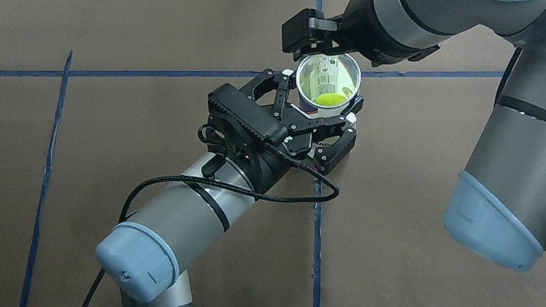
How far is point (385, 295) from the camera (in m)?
0.777
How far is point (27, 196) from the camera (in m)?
0.822
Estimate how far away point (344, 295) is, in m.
0.778
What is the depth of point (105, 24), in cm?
92.7
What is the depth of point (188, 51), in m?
0.908
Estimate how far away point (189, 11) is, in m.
0.935
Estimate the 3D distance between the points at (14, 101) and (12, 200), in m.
0.164
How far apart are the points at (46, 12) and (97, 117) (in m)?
0.221
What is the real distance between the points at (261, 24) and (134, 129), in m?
0.263
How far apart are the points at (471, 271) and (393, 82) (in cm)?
31.0
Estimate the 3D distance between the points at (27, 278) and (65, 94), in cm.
28.2
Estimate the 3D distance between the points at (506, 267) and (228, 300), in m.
0.391
